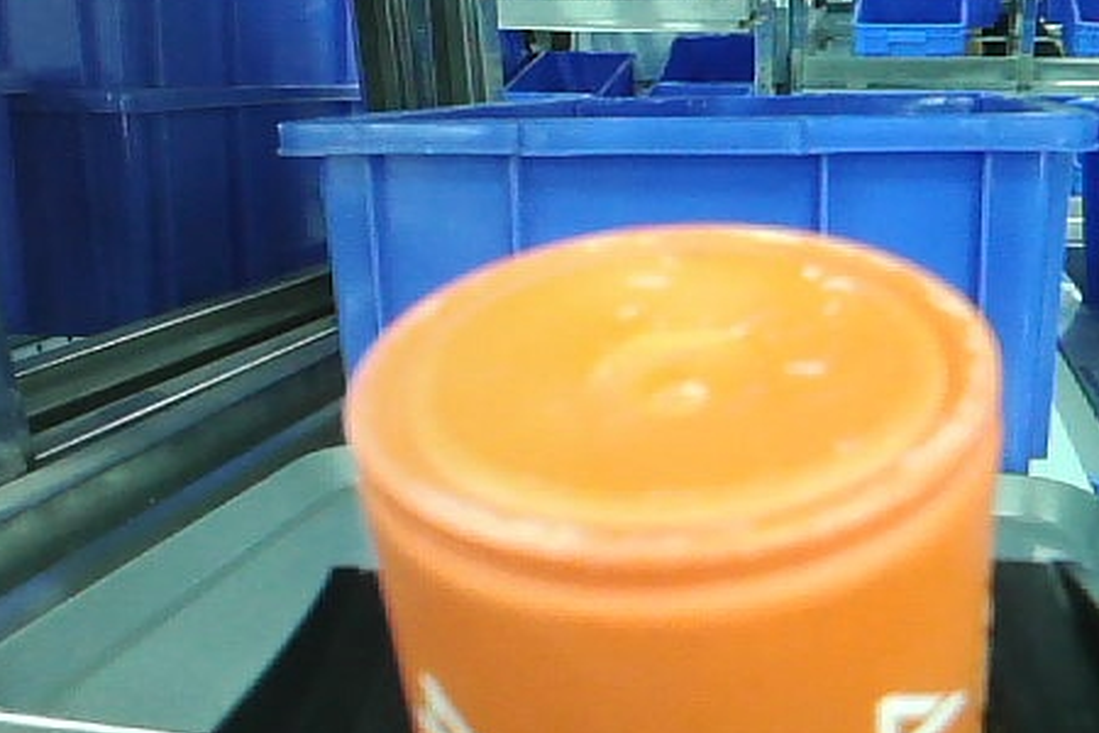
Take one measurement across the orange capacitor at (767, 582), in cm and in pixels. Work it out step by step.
Physical size: about 4.1 cm
Endpoints: (382, 582), (990, 582)
Apparent size = 990 - 382 = 608 px
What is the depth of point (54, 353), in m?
0.692
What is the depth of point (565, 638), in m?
0.071
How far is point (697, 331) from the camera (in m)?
0.089
